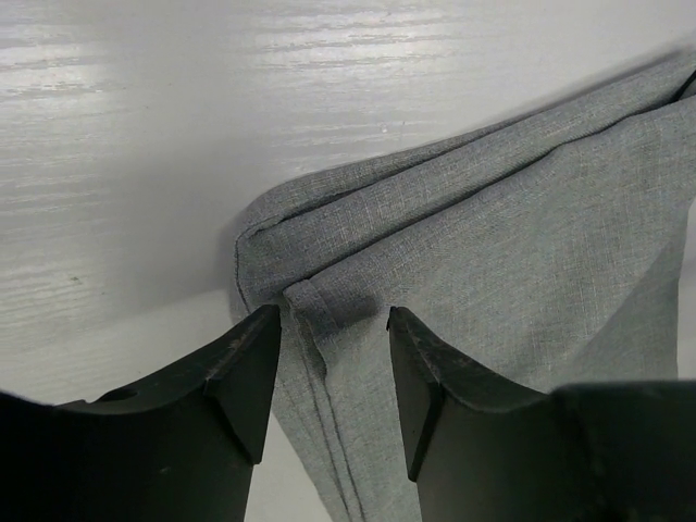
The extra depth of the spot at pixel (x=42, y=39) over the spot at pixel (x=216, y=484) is 0.034 m.
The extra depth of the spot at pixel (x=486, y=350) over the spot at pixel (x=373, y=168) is 0.058 m.
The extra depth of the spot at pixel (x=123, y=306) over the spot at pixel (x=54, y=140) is 0.027 m.
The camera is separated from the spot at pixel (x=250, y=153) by 0.149 m.
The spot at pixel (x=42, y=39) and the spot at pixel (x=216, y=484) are 0.124 m apart.
